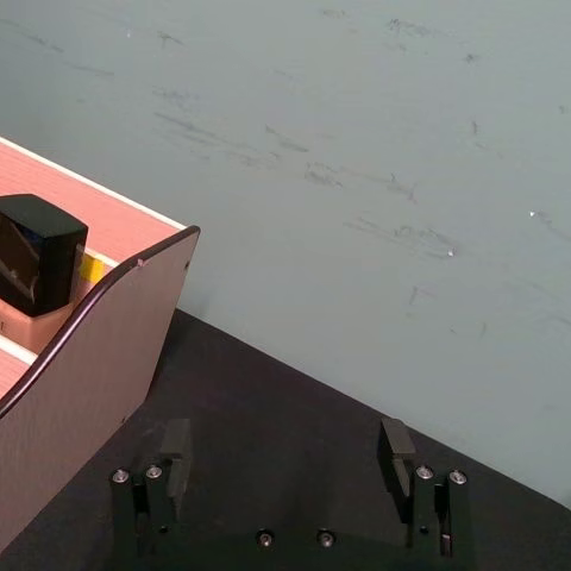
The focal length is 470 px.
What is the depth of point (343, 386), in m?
0.439
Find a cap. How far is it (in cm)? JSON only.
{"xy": [32, 243], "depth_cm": 18.9}
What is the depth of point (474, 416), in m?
0.408
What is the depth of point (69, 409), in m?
0.215
